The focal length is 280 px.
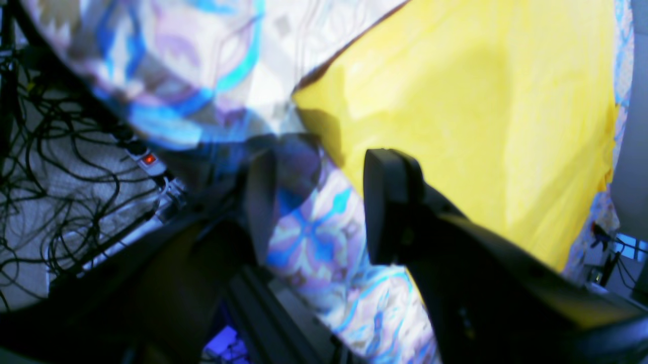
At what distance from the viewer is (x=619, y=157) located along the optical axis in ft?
2.516

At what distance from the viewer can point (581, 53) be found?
32.6 centimetres

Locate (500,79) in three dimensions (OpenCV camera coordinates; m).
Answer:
(0.137, -0.085, 0.220)

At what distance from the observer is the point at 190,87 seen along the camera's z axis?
0.097 metres

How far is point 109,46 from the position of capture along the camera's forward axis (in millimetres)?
81

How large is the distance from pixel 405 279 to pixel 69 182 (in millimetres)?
824

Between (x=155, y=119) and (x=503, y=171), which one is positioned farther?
(x=503, y=171)

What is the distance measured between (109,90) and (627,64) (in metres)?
0.784

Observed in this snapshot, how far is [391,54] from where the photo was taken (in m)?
0.145

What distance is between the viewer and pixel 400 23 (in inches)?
5.61

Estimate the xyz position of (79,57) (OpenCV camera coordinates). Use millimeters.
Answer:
(-72, -37, 78)

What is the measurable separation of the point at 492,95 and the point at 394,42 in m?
0.124

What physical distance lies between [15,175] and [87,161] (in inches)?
5.26

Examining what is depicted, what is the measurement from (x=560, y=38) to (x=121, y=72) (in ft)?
1.212

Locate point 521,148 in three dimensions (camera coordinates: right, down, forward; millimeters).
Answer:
(202, -38, 288)

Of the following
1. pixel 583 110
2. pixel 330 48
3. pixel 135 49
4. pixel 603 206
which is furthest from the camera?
pixel 603 206

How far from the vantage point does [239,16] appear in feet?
0.327

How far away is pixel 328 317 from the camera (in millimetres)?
175

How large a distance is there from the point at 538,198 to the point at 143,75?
1.533 feet

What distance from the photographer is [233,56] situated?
0.102 m

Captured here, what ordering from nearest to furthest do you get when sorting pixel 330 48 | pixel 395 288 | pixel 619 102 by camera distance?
pixel 330 48 < pixel 395 288 < pixel 619 102

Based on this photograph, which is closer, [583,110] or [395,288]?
[395,288]

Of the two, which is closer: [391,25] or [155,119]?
[155,119]
